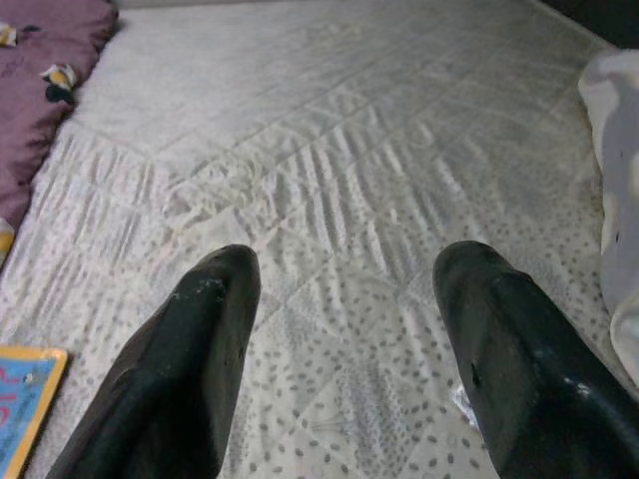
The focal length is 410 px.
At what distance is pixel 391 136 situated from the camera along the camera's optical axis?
0.724 metres

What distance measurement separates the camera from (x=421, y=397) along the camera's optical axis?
0.402 m

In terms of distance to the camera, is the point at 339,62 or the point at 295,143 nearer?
the point at 295,143

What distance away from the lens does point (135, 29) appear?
3.567 feet

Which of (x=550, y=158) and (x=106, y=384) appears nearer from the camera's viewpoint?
(x=106, y=384)

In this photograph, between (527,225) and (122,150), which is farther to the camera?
(122,150)

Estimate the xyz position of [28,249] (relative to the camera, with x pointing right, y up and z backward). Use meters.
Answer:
(-0.397, -0.013, -0.549)

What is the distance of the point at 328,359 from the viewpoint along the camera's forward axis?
0.432m

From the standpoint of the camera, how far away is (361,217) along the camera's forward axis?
1.906 feet

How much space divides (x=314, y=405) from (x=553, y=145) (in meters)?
0.610

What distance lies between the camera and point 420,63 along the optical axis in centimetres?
92.9

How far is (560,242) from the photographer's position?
21.33 inches

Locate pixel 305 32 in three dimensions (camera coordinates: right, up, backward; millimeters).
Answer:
(-44, 546, -1061)

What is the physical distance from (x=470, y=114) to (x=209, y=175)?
0.501m

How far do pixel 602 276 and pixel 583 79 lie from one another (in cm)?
44.9

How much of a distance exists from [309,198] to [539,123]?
47.7cm

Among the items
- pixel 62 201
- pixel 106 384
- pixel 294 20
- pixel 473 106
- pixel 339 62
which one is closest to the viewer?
pixel 106 384

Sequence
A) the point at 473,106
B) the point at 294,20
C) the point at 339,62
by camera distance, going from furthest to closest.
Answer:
the point at 294,20, the point at 339,62, the point at 473,106

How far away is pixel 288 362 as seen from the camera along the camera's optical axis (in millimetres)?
430

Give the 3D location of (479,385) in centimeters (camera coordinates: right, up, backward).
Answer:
(3.1, -2.9, -8.0)

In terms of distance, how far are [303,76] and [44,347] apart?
2.303 ft

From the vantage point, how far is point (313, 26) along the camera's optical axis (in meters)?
1.095

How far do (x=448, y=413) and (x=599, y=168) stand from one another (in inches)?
20.17
